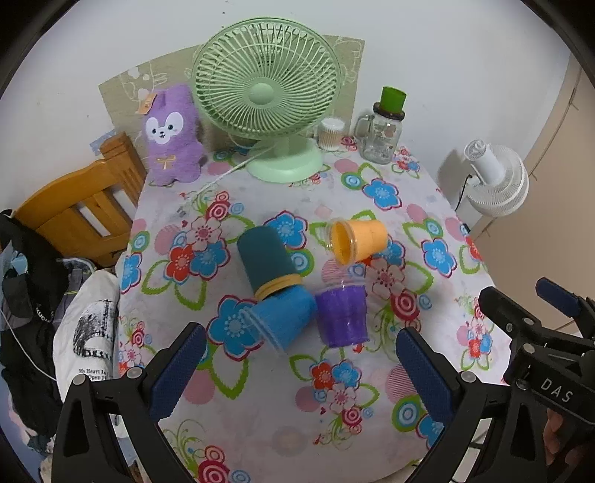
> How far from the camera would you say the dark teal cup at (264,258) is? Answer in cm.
Its depth is about 30 centimeters.
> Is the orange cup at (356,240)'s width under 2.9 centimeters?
No
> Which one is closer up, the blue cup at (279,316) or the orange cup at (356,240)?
It looks like the blue cup is nearer.
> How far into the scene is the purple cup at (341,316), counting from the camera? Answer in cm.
It's 26 centimeters away.
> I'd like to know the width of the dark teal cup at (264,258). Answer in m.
The dark teal cup at (264,258): about 0.06 meters.
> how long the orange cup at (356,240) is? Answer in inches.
I'd say 4 inches.
